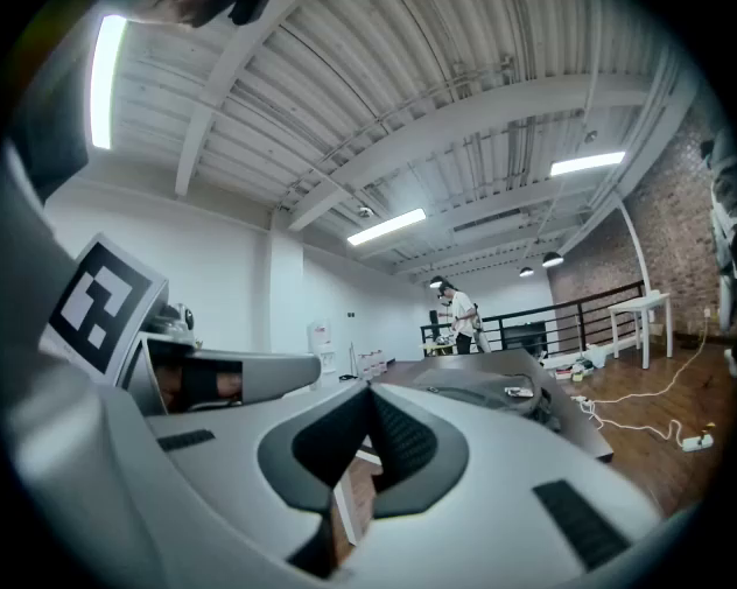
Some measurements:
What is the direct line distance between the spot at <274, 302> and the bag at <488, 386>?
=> Around 2.36 m, point to point.
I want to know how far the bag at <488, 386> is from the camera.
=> Roughly 0.41 m from the viewpoint.
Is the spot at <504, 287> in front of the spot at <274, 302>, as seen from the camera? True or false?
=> False.
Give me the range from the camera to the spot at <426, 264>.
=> Around 4.97 m.
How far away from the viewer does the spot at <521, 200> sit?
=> It's 2.15 m away.
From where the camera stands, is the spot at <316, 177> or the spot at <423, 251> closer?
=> The nearer one is the spot at <316, 177>.
